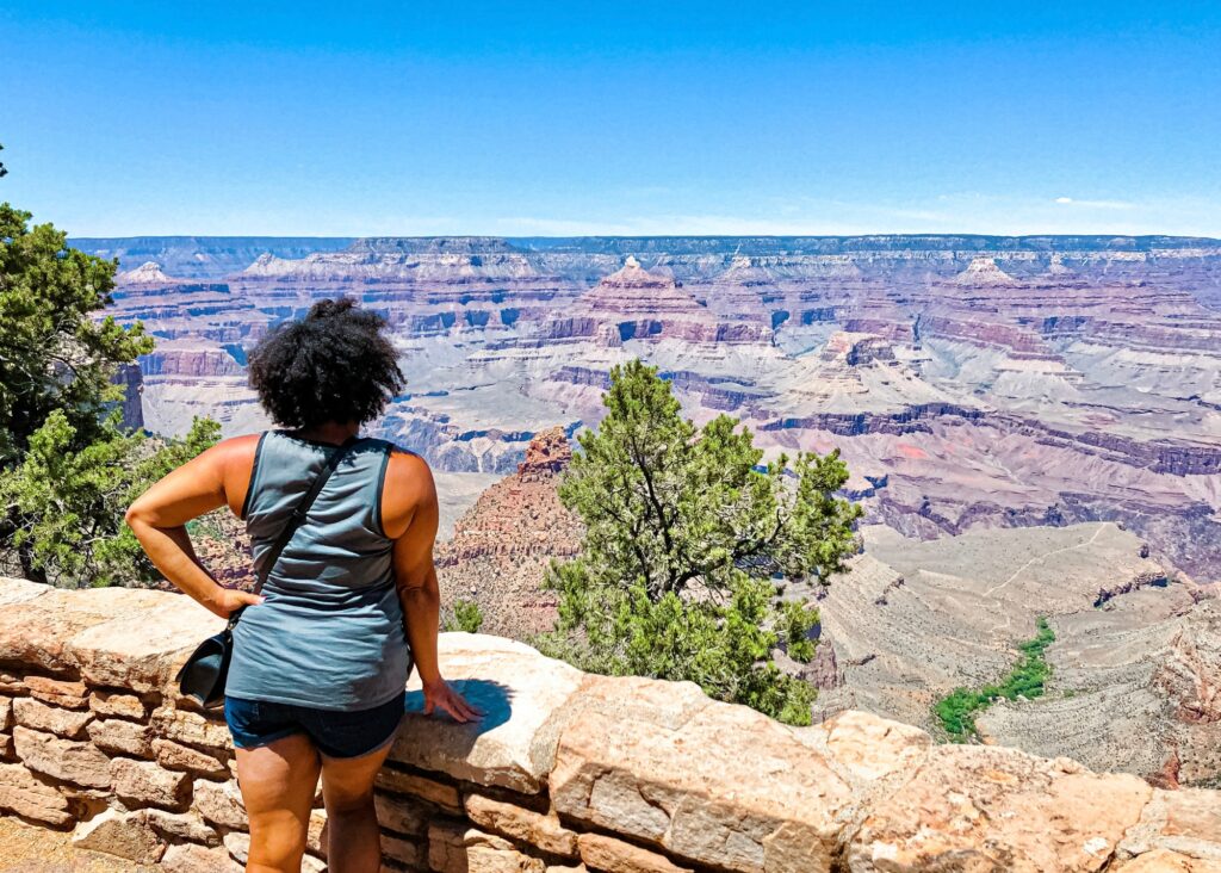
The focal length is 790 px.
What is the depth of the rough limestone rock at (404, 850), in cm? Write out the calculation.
Edge pixels: (381, 850), (427, 861)
Actual span ~ 22.5 cm
Span in the image = sqrt((427 - 381)**2 + (861 - 850)**2) = 47 px
Depth = focal length * actual span / span in the image = 790 * 22.5 / 47 = 378.2 cm
